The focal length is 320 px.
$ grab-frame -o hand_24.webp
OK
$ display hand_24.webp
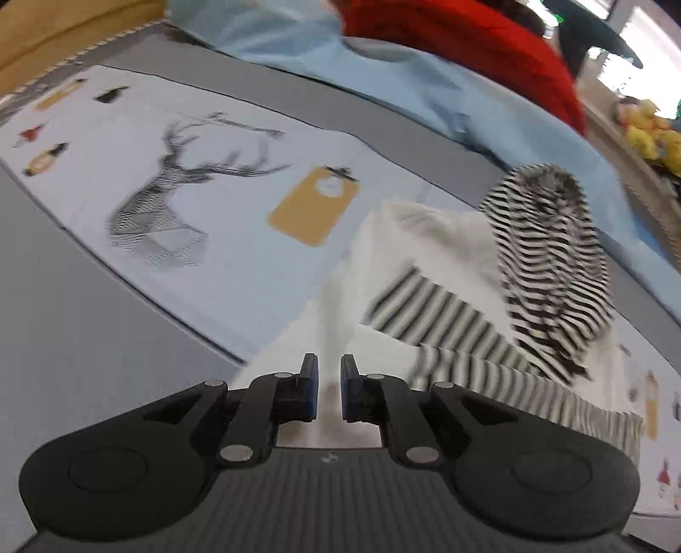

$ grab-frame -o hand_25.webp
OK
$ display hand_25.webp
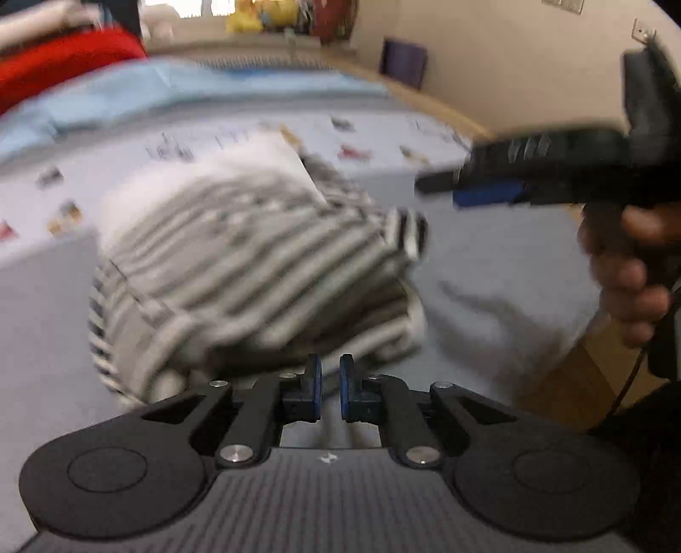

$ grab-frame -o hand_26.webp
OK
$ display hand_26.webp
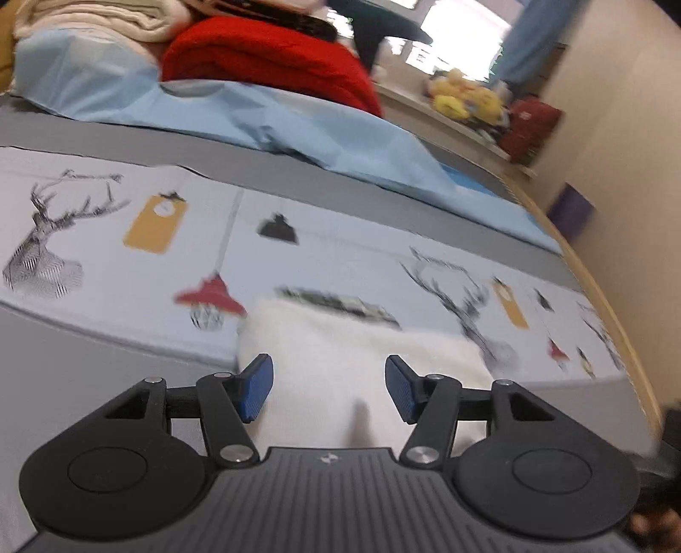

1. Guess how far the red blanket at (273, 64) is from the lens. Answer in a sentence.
That's 567 mm.
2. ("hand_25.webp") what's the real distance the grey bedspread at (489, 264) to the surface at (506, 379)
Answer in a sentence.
That's roughly 163 mm.
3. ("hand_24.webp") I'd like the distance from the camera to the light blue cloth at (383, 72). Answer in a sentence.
It's 505 mm away.
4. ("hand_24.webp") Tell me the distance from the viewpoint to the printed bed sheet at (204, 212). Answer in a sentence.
Its depth is about 289 mm.
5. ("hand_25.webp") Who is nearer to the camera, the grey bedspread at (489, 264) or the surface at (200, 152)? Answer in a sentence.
The grey bedspread at (489, 264) is nearer.
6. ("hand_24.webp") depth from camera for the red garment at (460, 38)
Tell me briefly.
Estimated at 415 mm.
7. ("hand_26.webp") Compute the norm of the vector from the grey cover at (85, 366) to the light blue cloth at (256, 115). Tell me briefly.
Looks like 582 mm.
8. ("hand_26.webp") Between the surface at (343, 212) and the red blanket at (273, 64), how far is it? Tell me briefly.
Somewhere around 385 mm.
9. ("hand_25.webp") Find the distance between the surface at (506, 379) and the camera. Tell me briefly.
Maybe 248 mm.
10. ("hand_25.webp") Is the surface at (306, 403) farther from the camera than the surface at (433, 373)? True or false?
False.
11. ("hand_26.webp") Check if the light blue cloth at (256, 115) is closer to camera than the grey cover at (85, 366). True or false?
False.
